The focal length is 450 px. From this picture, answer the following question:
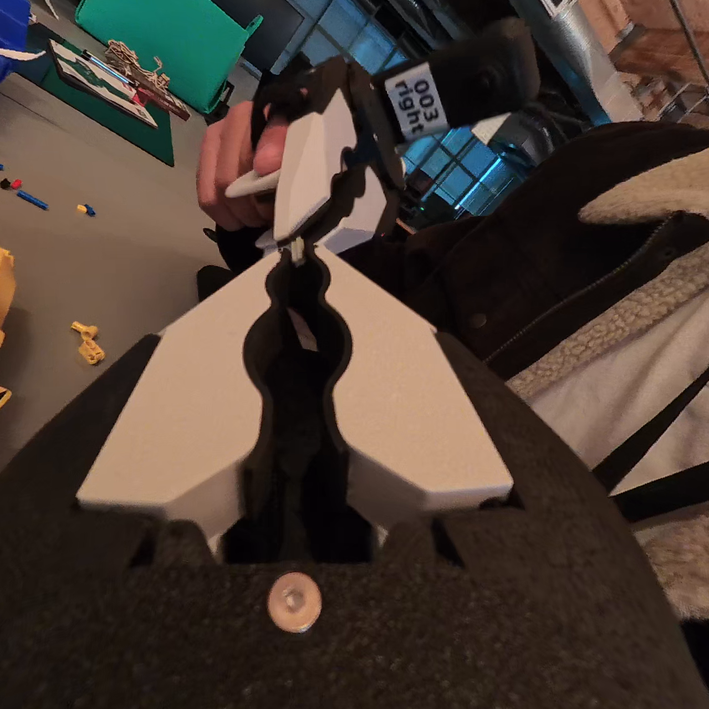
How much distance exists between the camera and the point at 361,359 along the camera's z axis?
9.1cm

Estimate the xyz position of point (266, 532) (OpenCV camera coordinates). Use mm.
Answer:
(-51, 93, 253)

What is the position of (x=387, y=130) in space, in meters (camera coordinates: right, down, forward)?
(0.018, -0.136, 0.254)

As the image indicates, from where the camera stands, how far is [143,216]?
18.12 inches

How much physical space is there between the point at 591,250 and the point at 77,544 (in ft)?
1.181

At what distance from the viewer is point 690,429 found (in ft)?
0.858

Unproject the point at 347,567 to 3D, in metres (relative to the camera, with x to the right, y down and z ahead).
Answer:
(-0.002, 0.024, 0.057)

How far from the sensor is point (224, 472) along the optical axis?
0.069 metres

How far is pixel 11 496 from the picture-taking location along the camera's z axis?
62 millimetres

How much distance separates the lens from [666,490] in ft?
0.802

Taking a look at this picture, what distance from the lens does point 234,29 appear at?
106.9cm

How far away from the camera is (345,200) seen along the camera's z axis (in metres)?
0.183

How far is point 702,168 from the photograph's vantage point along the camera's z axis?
0.297 metres
